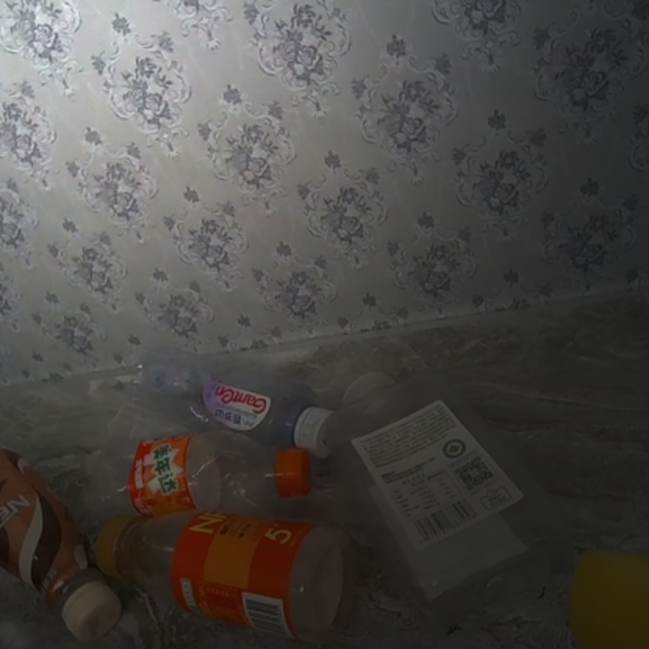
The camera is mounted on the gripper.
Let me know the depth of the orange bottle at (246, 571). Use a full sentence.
Along the camera's viewing axis, the orange bottle at (246, 571) is 30.7 cm out.
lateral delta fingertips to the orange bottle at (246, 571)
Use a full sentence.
The left-right offset of the orange bottle at (246, 571) with respect to the end effector is 0.9 cm left.
